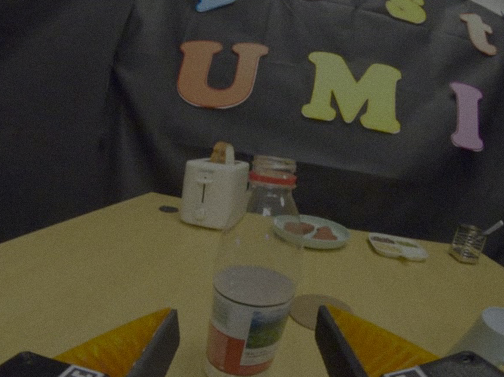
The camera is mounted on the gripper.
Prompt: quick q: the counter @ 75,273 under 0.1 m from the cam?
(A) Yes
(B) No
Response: B

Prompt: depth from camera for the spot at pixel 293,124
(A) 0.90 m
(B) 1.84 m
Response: A

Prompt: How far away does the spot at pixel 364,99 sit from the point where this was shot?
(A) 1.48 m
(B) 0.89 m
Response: B

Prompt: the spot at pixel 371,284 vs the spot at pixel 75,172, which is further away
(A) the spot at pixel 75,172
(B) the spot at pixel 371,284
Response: A

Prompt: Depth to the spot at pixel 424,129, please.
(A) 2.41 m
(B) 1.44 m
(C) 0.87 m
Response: C

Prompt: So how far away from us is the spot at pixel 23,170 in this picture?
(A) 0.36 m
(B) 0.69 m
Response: B

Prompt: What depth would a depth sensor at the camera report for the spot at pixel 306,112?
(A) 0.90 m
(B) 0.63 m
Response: A

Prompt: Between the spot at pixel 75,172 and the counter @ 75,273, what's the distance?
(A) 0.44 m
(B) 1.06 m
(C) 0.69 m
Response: C

